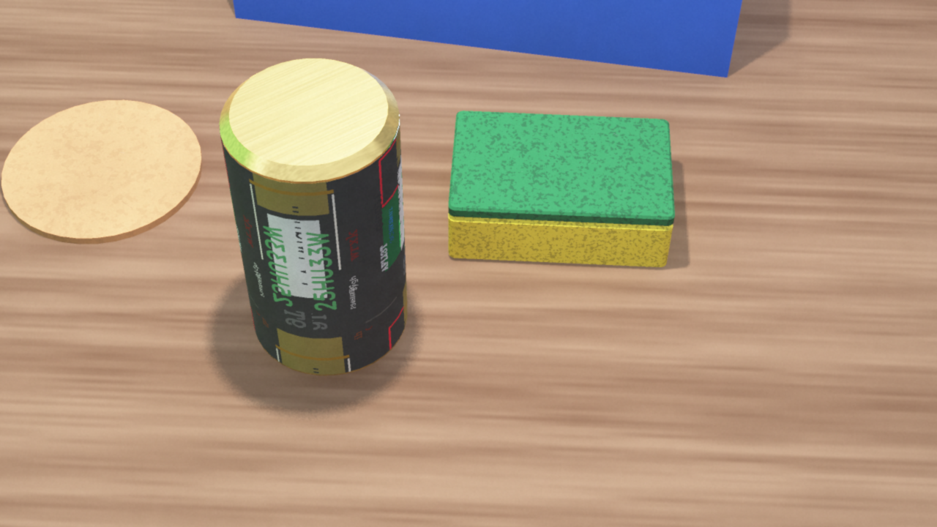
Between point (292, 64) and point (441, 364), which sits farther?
point (441, 364)

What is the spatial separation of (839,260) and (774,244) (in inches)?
1.16

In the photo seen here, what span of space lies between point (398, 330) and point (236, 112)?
12.5cm

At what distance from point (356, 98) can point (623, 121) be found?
0.544 ft

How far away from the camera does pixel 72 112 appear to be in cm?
67.4

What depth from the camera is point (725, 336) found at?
0.589m

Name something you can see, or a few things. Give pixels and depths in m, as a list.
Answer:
- sponge (561, 189): 0.599 m

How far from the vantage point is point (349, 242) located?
20.14 inches

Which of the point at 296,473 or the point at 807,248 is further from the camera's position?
the point at 807,248

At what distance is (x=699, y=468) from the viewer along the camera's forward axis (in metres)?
0.544

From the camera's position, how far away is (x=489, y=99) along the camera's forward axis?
68.8 cm

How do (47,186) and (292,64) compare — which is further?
(47,186)

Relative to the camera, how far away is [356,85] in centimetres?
51.1

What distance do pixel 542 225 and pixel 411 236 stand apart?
0.215 feet

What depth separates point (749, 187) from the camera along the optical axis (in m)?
0.649

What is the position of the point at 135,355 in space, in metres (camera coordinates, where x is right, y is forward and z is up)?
(-0.141, 0.580, -0.039)

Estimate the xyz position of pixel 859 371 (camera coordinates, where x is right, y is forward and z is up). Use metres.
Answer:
(0.164, 0.577, -0.045)

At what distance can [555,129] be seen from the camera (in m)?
0.624
